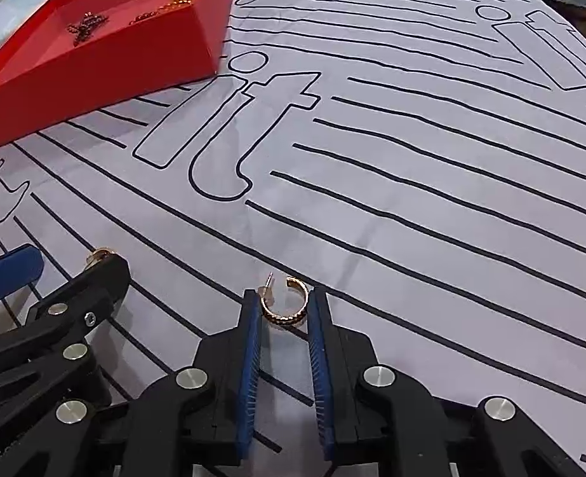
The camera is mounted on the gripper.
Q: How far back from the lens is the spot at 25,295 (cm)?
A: 17cm.
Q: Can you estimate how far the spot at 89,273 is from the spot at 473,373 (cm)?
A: Somewhere around 14cm.
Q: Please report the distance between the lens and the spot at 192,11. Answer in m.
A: Estimated at 0.19m.
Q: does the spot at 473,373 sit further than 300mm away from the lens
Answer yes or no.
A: No.
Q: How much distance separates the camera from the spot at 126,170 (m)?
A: Looks like 0.20m.
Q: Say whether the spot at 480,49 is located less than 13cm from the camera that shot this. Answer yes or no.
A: No.
